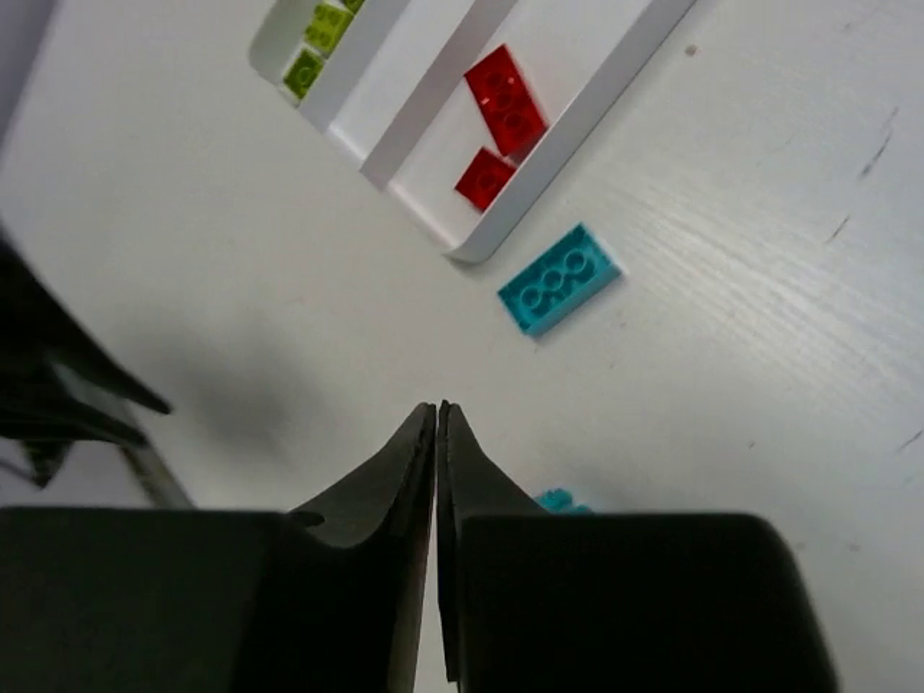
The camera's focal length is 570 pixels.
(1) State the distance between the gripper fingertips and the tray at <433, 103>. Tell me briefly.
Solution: About 298 mm straight-line.
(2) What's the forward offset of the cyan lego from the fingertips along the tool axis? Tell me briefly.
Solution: 160 mm ahead.
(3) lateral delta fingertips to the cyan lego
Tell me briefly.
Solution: It's 62 mm to the right.
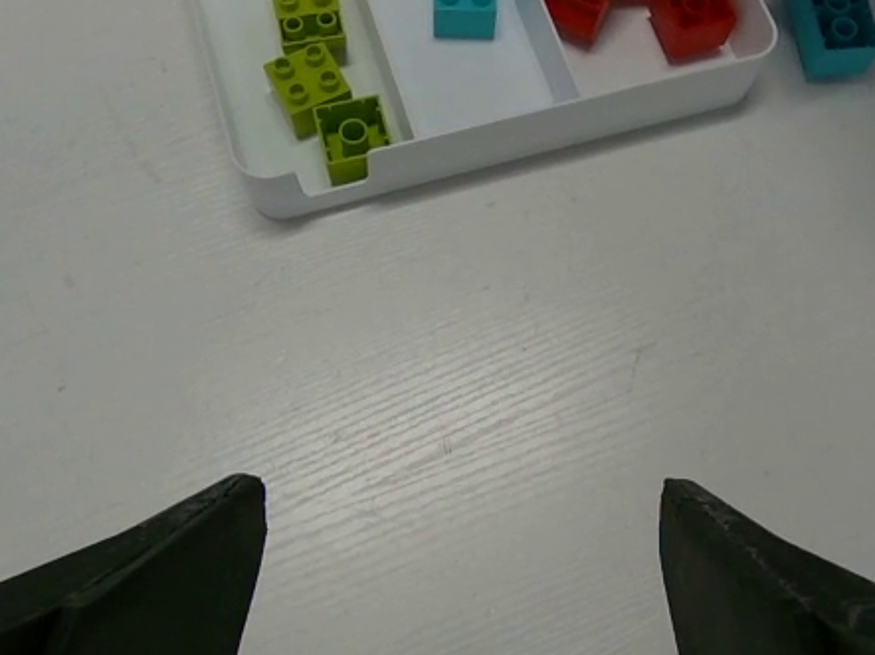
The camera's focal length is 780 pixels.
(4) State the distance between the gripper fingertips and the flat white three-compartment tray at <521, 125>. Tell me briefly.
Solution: About 256 mm straight-line.
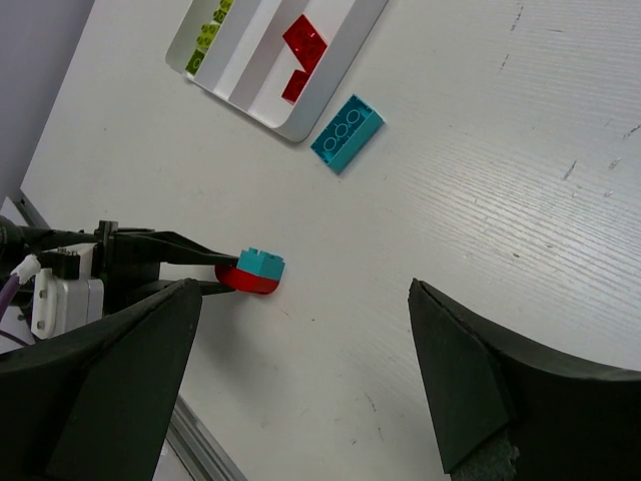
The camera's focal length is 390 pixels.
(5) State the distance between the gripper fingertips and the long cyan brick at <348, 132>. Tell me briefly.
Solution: About 240 mm straight-line.
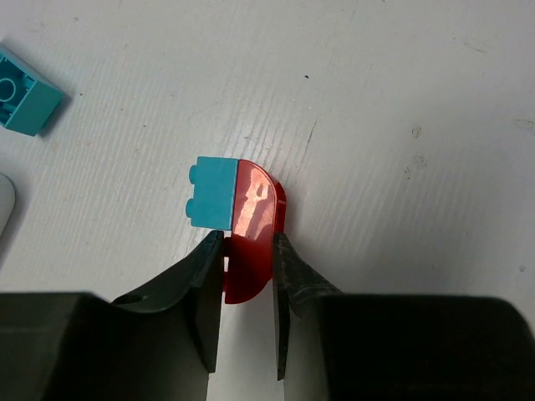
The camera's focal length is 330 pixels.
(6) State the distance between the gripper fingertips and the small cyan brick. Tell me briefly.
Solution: About 23 mm straight-line.
